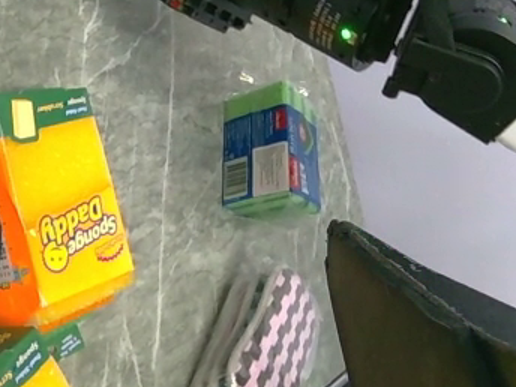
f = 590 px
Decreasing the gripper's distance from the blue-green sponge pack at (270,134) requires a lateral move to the right.
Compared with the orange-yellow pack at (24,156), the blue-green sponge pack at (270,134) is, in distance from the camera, farther.
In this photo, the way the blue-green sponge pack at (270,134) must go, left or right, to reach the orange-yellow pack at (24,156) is left.
